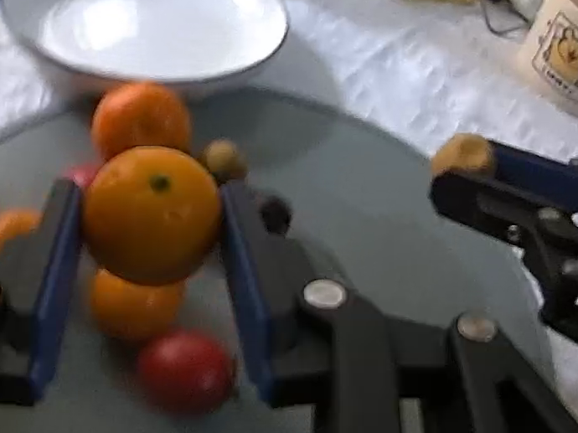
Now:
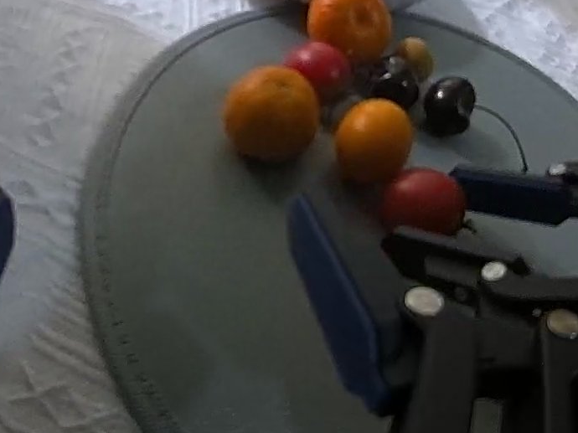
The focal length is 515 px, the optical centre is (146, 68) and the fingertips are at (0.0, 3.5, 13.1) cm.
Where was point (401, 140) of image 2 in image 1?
[143, 306]
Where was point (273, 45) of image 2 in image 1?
[61, 154]
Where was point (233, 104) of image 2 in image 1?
out of view
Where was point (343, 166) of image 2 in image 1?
[101, 326]
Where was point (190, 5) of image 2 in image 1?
out of view
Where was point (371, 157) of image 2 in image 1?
[122, 321]
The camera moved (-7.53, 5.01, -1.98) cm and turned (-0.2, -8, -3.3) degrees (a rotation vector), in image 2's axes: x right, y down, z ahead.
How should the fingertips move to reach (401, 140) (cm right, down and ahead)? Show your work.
In image 1: (143, 306)
Lens distortion: too large to triangulate
Depth ≈ 18.2 cm
Right of the camera ≈ 10.0 cm
Down from the camera ≈ 2.8 cm
Offset = (right, down, depth) - fingertips = (10.0, 2.8, 18.2) - (0.0, 3.5, 13.1) = (10.0, -0.7, 5.1) cm
Between the fingers? no
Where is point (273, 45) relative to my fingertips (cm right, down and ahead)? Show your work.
In image 1: (61, 154)
Lens distortion: small
Corrected for the turn = (61, 154) rotated by (0.2, 8, 3.3) degrees = (129, 148)
Disparity in x = 129 - 273 = -144 px
Pixels from centre = 129 - 146 = -17 px
Depth = (focal length · move right - pixels from centre · move ahead) / disparity = (515 · (-7.53) - (-17) · (-1.98)) / (-144) = (-3877.95 - 33.66) / (-144) = -3911.61 / (-144) = 27.2 cm
Right of the camera ≈ 6.9 cm
Down from the camera ≈ -1.3 cm
Offset = (right, down, depth) - fingertips = (6.9, -1.3, 27.2) - (0.0, 3.5, 13.1) = (6.9, -4.8, 14.1) cm
Between the fingers? no
